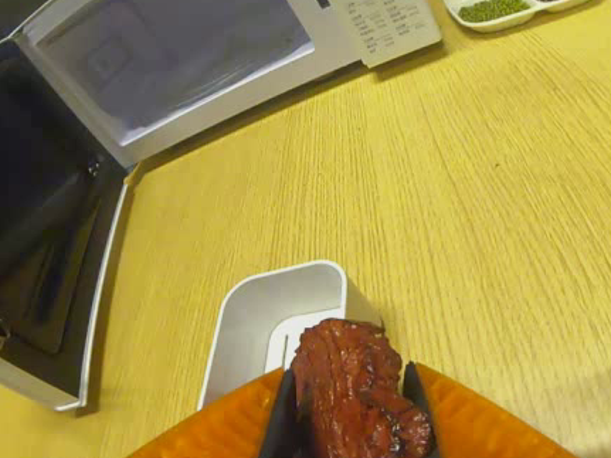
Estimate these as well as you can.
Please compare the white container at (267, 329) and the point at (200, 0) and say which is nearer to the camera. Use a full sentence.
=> In the comparison between the white container at (267, 329) and the point at (200, 0), the closer to the camera is the white container at (267, 329).
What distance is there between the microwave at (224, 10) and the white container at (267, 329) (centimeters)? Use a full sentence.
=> The distance of the microwave at (224, 10) from the white container at (267, 329) is about 34.0 centimetres.
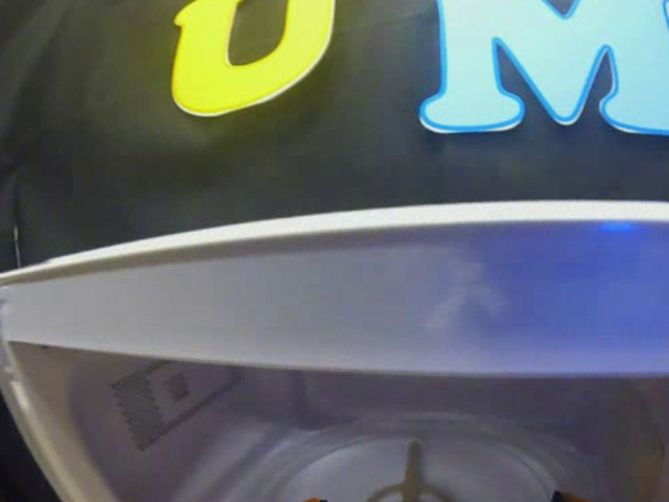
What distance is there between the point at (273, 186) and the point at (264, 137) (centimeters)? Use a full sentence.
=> The distance of the point at (273, 186) from the point at (264, 137) is about 7.8 centimetres.
